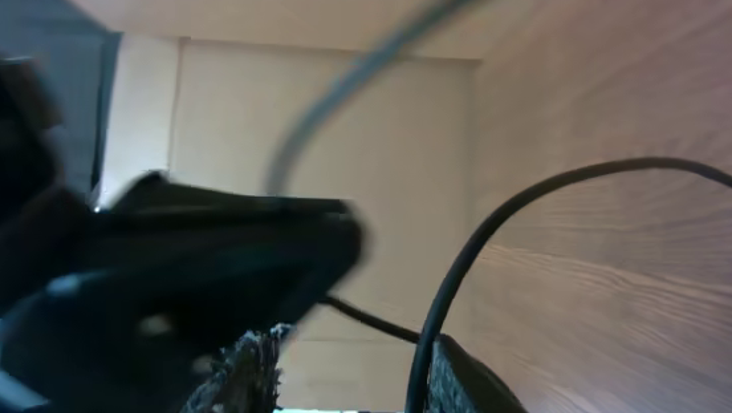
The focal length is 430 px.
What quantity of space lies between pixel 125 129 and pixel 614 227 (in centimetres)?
89.3

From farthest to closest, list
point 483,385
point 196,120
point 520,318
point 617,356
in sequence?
1. point 196,120
2. point 520,318
3. point 617,356
4. point 483,385

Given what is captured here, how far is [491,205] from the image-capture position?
2.647 ft

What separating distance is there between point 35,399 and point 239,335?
2.06 inches

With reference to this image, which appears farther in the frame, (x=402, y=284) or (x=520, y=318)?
(x=402, y=284)

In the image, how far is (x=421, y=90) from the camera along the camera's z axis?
0.959m

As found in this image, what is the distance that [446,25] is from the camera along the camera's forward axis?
0.744 m

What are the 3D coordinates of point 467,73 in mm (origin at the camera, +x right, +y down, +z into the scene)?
(228, -299, 965)

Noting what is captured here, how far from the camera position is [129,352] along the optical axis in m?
0.123

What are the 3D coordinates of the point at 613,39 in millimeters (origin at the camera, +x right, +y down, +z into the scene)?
(265, -180, 459)

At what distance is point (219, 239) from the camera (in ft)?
0.384

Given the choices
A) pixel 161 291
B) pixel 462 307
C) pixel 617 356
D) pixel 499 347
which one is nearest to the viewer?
pixel 161 291

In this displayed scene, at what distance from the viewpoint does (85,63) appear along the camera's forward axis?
2615 millimetres

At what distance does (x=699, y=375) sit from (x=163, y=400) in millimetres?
400

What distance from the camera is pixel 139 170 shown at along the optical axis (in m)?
0.883

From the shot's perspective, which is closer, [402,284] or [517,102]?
[517,102]

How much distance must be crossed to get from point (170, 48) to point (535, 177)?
2.536 feet

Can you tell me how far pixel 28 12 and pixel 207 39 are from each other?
263.0 centimetres

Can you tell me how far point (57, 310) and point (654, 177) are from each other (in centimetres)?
45.5

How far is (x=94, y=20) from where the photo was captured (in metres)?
0.794

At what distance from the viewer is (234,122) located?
0.912 metres

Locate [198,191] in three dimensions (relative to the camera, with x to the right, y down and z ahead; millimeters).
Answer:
(-55, -5, 139)

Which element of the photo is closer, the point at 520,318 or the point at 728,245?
the point at 728,245
